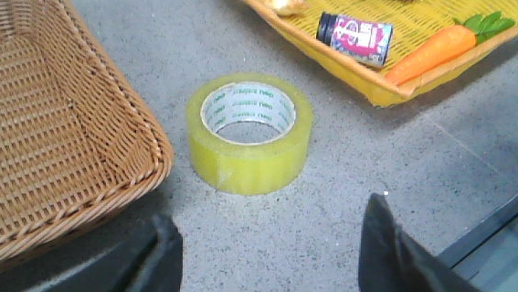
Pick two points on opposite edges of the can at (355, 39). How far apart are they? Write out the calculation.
Actual span: about 7.7 cm
Edge pixels: (317, 30), (388, 47)
Apparent span = sqrt((388 - 317)^2 + (47 - 30)^2) = 73 px
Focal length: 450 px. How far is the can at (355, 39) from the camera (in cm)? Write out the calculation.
Distance from the camera = focal length * actual span / apparent span = 450 * 7.7 / 73 = 47.5 cm
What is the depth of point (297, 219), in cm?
37.2
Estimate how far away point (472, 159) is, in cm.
43.0
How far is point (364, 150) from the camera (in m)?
0.429
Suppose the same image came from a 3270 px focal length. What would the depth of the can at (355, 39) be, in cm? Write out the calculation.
Distance from the camera = focal length * actual span / apparent span = 3270 * 7.7 / 73 = 344.9 cm
